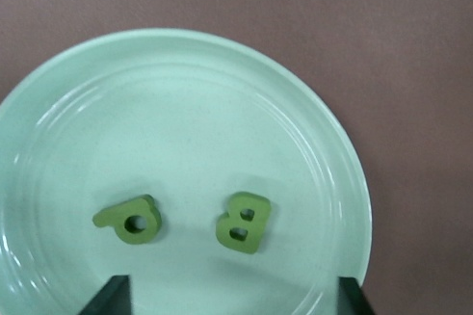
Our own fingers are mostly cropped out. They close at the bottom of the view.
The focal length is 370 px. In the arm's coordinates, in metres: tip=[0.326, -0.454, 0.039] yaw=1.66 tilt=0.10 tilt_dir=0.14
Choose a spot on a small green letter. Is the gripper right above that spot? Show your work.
Small green letter: at (240, 227)
Where the gripper would land: (238, 256)
Error right in the picture: about 0.002 m
Error up in the picture: about 0.021 m
Picture right, in the arm's axes = (cos(yaw), sin(yaw)) = (cos(1.66), sin(1.66)) = (-0.089, 0.996)
Picture up, in the arm's axes = (-sin(yaw), cos(yaw)) = (-0.996, -0.089)
Move = error right * picture right + error up * picture up = 0.002 * (-0.089, 0.996) + 0.021 * (-0.996, -0.089) = (-0.021, 0.000) m
New position = tip + move = (0.326, -0.454) + (-0.021, 0.000) = (0.305, -0.454) m
Length of the move = sqrt((-0.021)^2 + 0.000^2) = 0.021 m
Lined up (within 0.02 m)? 0.021 >= 0.02, so no
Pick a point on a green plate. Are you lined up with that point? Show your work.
Green plate: at (182, 120)
Where the gripper would land: (238, 256)
Error right in the picture: about -0.026 m
Error up in the picture: about 0.076 m
Picture right, in the arm's axes = (cos(yaw), sin(yaw)) = (cos(1.66), sin(1.66)) = (-0.089, 0.996)
Picture up, in the arm's axes = (-sin(yaw), cos(yaw)) = (-0.996, -0.089)
Move = error right * picture right + error up * picture up = -0.026 * (-0.089, 0.996) + 0.076 * (-0.996, -0.089) = (-0.073, -0.033) m
New position = tip + move = (0.326, -0.454) + (-0.073, -0.033) = (0.253, -0.487) m
Length of the move = sqrt((-0.073)^2 + (-0.033)^2) = 0.080 m
Lined up (within 0.02 m)? 0.080 >= 0.02, so no
